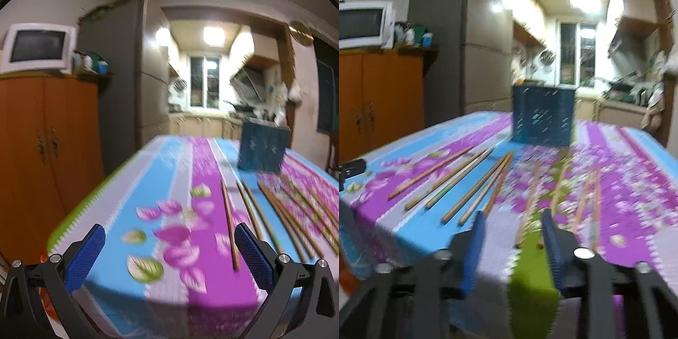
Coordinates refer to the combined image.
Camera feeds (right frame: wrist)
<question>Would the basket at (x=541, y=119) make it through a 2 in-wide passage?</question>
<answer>No</answer>
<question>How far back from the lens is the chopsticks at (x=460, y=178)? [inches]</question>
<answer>11.9</answer>
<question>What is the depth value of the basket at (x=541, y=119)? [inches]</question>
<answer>16.8</answer>
